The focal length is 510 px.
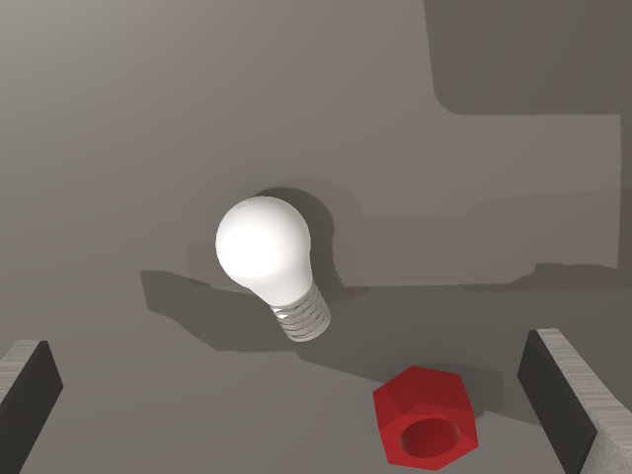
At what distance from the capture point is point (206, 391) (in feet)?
0.480

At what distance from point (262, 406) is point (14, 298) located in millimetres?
73

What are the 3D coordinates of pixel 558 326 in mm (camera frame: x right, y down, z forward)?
(66, 24, 138)

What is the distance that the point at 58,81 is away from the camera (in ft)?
0.331

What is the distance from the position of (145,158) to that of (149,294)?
0.121 feet

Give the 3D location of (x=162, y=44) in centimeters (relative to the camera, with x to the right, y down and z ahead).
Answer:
(-3.0, -3.7, 9.8)

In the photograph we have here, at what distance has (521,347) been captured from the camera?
0.142m

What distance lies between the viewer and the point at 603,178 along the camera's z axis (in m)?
0.116

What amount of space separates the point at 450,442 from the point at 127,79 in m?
0.124

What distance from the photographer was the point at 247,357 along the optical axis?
140 millimetres

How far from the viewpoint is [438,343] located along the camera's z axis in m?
0.140

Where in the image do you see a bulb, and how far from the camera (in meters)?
(274, 263), 0.101 meters

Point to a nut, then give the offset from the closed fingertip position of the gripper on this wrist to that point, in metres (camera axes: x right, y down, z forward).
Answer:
(423, 402), offset (0.032, 0.019, 0.033)

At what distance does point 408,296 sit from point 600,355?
0.201 feet

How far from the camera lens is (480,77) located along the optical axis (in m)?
0.103

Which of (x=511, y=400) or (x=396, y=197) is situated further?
(x=511, y=400)

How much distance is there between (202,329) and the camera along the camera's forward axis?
5.29 inches

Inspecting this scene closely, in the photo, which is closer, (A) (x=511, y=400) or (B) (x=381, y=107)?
(B) (x=381, y=107)

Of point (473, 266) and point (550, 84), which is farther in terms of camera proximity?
point (473, 266)
